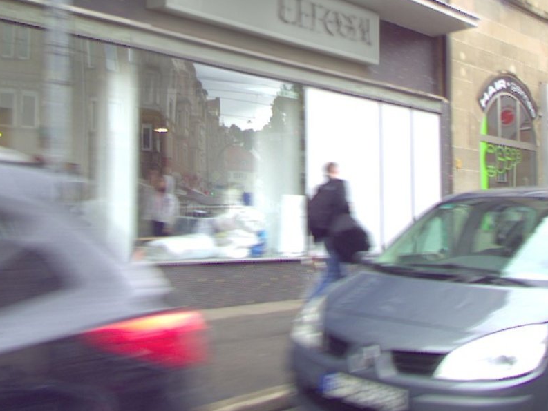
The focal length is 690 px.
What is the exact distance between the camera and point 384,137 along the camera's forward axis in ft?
36.3

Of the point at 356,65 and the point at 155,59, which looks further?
the point at 356,65

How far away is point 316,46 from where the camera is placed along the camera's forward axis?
10.0 metres

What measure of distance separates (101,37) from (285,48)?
318 centimetres

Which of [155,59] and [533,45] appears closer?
[155,59]

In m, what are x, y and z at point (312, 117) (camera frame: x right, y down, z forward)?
(0.53, -1.21, 9.78)

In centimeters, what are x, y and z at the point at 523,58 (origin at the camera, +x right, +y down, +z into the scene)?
(512, -295, 1490)

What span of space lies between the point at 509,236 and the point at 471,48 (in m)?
8.17

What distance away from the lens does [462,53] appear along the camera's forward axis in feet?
42.6

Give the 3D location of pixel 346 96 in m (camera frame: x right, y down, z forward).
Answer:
(1.06, -1.57, 10.39)

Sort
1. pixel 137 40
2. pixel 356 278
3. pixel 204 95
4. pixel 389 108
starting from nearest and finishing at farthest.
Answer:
1. pixel 356 278
2. pixel 137 40
3. pixel 204 95
4. pixel 389 108

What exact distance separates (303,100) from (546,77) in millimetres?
7849

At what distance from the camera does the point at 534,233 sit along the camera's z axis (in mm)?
6756

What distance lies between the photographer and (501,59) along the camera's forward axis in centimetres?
1413

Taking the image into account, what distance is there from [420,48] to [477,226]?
277 inches

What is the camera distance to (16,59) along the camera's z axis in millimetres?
8731

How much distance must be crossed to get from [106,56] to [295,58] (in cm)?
283

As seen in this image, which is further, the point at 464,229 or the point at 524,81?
the point at 524,81

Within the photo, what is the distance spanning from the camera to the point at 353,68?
430 inches

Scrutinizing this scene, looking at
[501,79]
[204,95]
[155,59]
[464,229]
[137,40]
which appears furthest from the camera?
[501,79]

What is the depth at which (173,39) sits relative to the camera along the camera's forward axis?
795 cm

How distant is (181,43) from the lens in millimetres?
8023

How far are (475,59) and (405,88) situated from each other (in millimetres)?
2590
